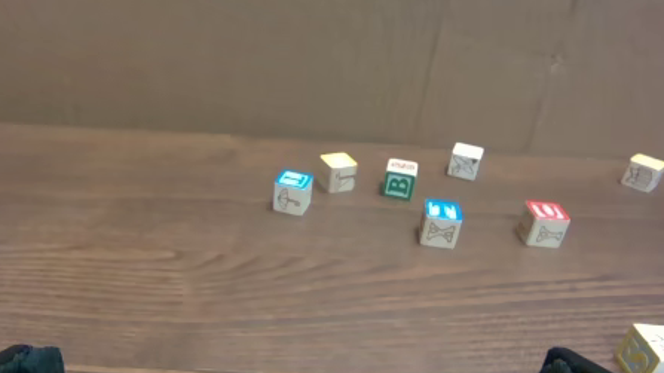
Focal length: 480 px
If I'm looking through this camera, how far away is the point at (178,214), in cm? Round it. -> around 43 cm
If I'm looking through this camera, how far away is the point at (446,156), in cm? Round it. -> around 61 cm
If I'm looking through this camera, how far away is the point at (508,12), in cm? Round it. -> around 57 cm
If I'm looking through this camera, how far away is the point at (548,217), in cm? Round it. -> around 44 cm
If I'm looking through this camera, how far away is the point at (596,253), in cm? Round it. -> around 45 cm
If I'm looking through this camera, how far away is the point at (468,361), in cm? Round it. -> around 32 cm
